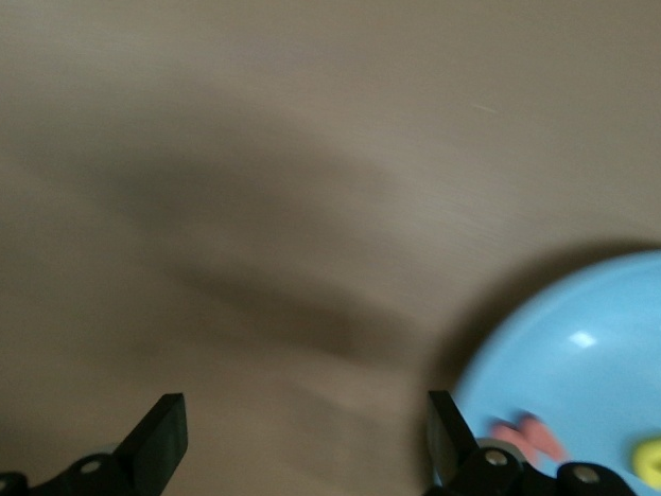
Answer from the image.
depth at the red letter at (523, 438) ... 19.8 centimetres.
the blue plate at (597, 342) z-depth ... 19.6 centimetres.
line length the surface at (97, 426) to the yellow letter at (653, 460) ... 27.6 centimetres.
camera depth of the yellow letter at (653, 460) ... 19.7 centimetres.
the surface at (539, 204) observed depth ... 19.2 centimetres.
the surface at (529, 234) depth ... 19.4 centimetres.
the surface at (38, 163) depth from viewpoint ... 19.0 centimetres.
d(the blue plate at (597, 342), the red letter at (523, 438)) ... 5.9 centimetres.
